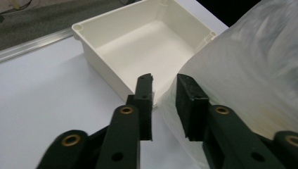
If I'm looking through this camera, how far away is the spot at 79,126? 28.0 cm
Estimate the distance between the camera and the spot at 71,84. 31.3 cm
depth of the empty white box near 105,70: 28.9 cm
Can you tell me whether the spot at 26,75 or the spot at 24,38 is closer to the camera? The spot at 26,75
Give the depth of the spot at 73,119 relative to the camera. 28.3 cm
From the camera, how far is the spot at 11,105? 26.6 cm
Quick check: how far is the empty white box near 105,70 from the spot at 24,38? 117.9 cm
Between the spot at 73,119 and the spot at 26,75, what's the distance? 13.0 cm
